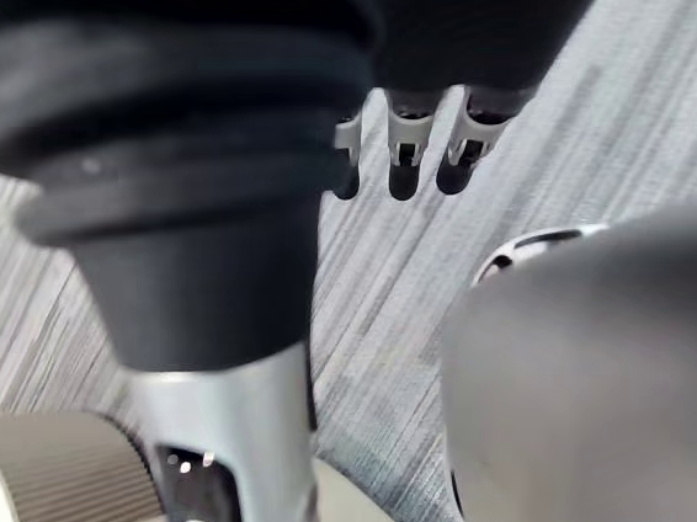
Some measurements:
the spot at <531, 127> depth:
64.6 centimeters.
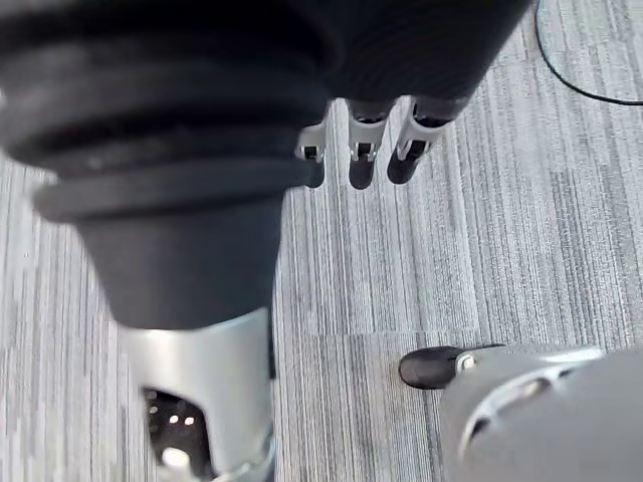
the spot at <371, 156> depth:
17.3 centimeters.
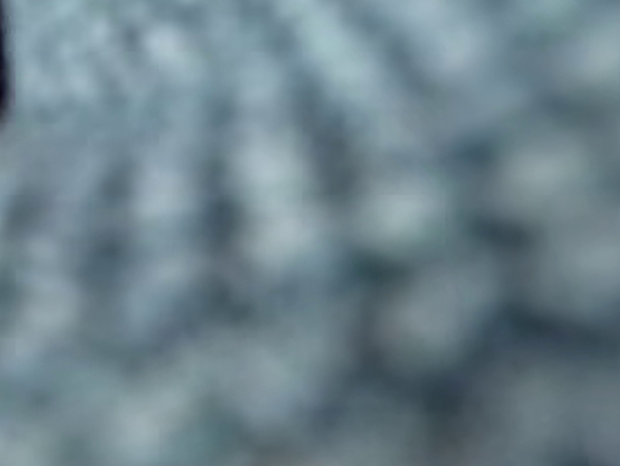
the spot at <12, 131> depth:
6.7 centimeters.
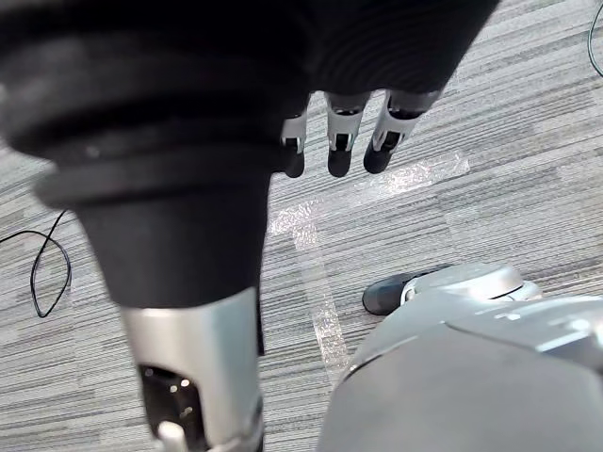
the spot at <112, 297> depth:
7.2 centimeters.
